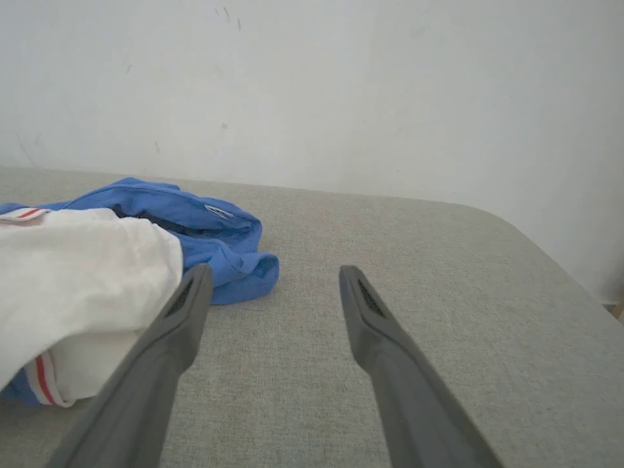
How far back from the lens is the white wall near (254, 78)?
The camera sees the white wall near (254, 78) at a depth of 51.5 cm.
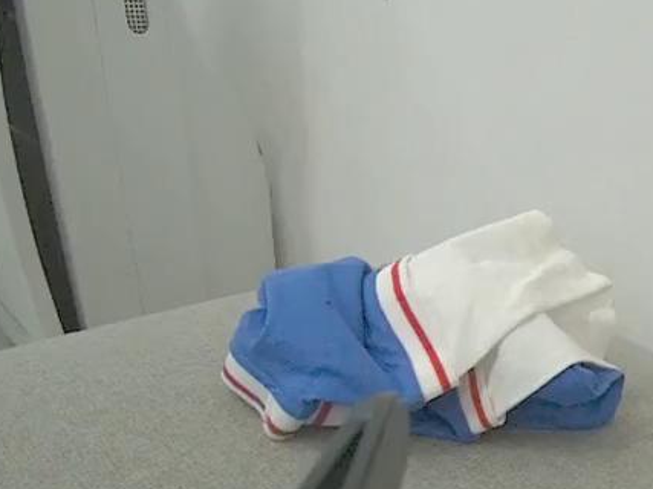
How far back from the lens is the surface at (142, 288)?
The camera sees the surface at (142, 288) at a depth of 115.8 cm.
